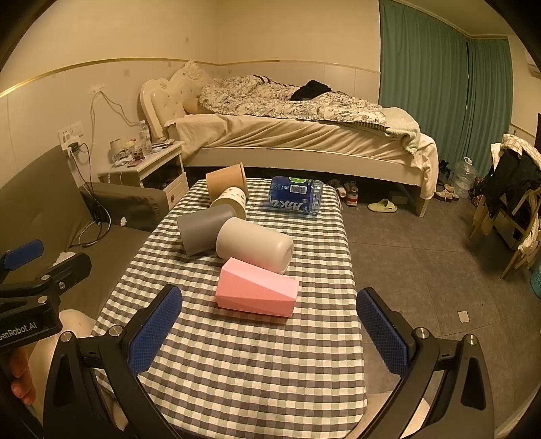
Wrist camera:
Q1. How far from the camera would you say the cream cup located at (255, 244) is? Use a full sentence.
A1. The camera is separated from the cream cup located at (255, 244) by 11.4 in.

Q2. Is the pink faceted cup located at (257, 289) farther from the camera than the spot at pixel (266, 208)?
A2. no

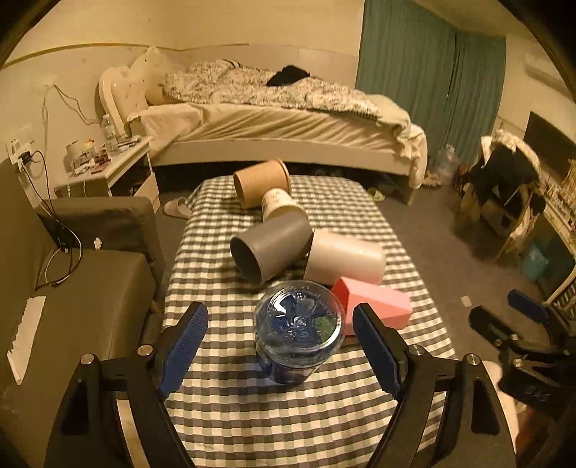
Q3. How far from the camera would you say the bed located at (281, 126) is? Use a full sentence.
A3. The camera is separated from the bed located at (281, 126) by 43.9 in.

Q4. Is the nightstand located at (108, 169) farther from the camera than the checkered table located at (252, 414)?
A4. yes

